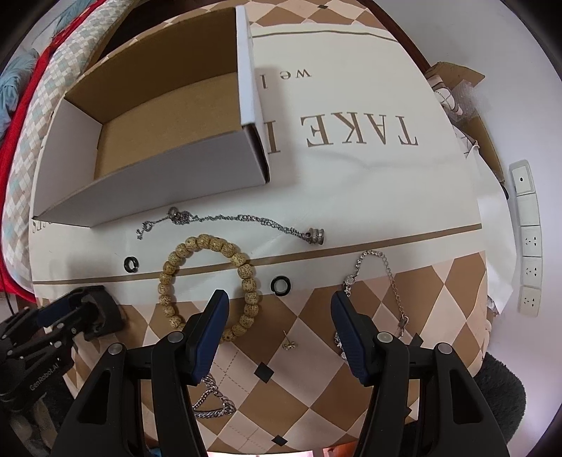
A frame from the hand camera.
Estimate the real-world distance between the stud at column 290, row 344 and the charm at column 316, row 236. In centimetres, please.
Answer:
7.6 centimetres
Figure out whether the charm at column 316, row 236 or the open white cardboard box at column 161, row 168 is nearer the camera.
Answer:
The open white cardboard box
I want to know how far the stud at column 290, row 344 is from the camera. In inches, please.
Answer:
5.4 inches
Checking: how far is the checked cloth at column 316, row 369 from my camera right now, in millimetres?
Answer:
136 millimetres
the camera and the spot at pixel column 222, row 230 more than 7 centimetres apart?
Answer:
Yes
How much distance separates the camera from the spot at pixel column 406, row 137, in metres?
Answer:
0.139 metres
